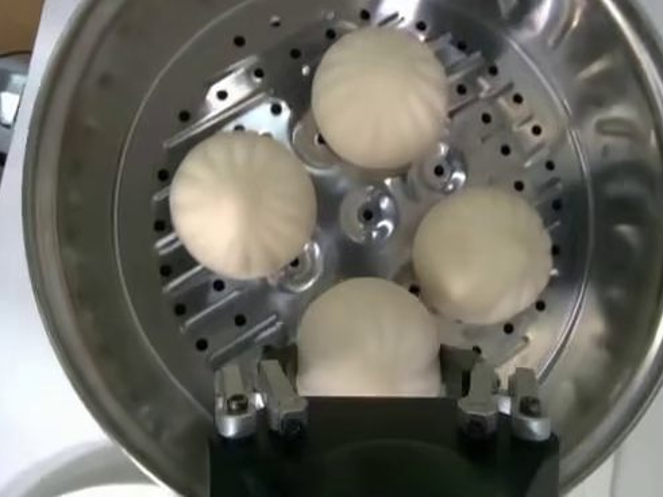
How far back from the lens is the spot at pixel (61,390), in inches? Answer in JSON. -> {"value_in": 15.1}
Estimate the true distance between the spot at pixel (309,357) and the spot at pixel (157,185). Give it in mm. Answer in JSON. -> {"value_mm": 129}
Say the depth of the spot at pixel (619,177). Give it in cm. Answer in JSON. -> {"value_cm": 22.7}
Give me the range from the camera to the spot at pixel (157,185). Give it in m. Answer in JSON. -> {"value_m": 0.254}
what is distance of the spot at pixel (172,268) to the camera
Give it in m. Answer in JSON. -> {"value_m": 0.251}
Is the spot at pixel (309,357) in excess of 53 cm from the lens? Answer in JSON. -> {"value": false}
